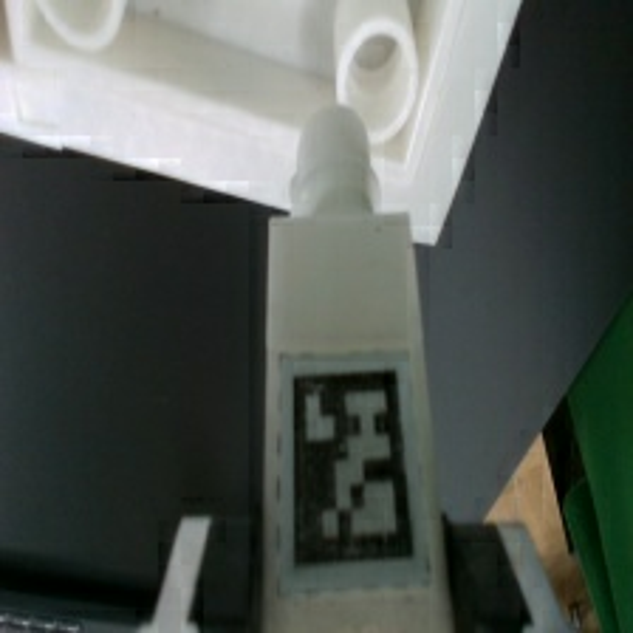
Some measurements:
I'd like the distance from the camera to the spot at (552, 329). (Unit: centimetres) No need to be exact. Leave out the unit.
29
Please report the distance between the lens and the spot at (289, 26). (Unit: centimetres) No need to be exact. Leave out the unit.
20
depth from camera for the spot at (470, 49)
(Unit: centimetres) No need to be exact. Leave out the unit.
18
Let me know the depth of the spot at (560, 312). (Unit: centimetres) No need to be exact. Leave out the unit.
29
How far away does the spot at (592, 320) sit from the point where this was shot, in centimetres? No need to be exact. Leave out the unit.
29
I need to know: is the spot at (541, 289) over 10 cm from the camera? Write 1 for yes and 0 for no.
1
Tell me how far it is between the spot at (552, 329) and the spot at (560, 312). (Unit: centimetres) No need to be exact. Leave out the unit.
1
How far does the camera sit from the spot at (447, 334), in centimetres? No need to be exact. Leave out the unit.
29
